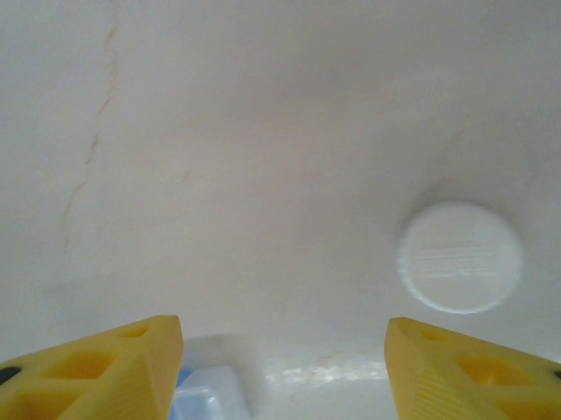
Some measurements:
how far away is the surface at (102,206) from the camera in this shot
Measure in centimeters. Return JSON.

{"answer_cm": 19.4}

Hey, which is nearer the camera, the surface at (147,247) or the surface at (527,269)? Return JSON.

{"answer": "surface at (527,269)"}

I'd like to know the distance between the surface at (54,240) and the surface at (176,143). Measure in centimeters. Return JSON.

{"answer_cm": 10.9}

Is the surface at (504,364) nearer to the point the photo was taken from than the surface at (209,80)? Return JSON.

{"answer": true}

